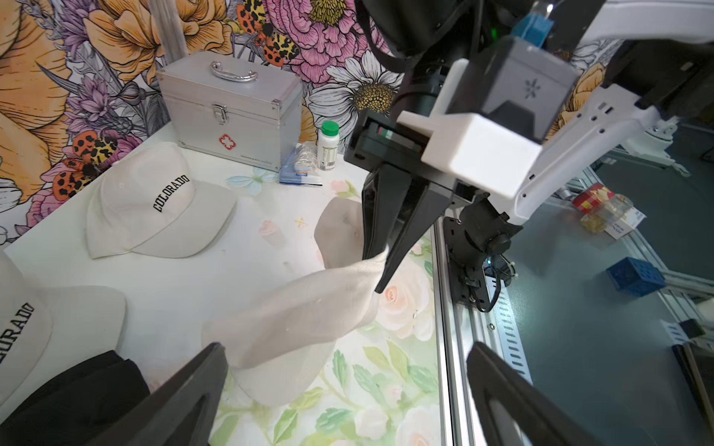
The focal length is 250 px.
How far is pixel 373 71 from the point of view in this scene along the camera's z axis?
1.992 ft

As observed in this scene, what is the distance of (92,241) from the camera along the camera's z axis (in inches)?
16.25

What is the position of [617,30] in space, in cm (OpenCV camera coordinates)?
(23.5, -15.2, 21.9)

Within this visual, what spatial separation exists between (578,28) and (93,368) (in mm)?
510

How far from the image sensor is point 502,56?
8.5 centimetres

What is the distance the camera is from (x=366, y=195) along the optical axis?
0.207 meters

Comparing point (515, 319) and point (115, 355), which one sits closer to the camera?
point (115, 355)

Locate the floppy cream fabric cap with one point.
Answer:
[301, 309]

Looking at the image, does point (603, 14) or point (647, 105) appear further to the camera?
point (647, 105)

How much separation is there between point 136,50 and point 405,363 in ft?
2.638

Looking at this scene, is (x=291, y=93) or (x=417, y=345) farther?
(x=291, y=93)

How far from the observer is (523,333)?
444 millimetres

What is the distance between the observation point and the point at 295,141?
65.5cm

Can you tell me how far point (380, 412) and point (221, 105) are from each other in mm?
579

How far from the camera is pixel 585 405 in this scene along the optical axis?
0.385 metres

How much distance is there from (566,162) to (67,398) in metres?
0.601

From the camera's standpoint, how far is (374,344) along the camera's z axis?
39.4 cm

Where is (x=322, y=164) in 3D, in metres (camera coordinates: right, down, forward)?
(-0.068, -0.118, 0.623)
